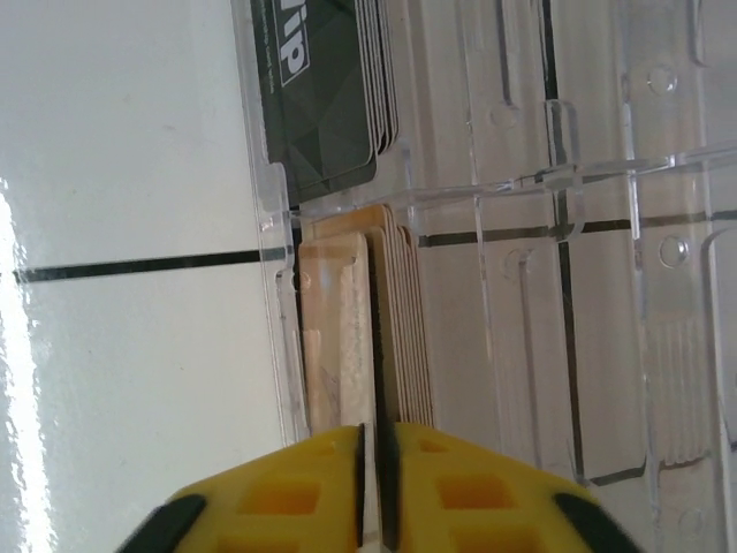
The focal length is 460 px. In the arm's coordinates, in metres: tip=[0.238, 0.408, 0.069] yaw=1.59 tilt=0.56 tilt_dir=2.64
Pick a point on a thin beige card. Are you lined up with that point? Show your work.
Thin beige card: at (372, 403)
Going straight down, the gripper lands at: (376, 446)
Gap right in the picture ≈ -0.001 m
Gap up in the picture ≈ 0.009 m
Picture right, in the arm's axes = (cos(yaw), sin(yaw)) = (cos(1.59), sin(1.59)) = (-0.019, 1.000)
Picture up, in the arm's axes = (-sin(yaw), cos(yaw)) = (-1.000, -0.019)
Move = gap right × picture right + gap up × picture up = -0.001 × (-0.019, 1.000) + 0.009 × (-1.000, -0.019) = (-0.009, -0.001) m
New position = tip + move = (0.238, 0.408) + (-0.009, -0.001) = (0.229, 0.407) m
Distance to move = √((-0.009)² + (-0.001)²) = 0.009 m
Lined up (within 0.02 m)? 0.009 < 0.02, so yes
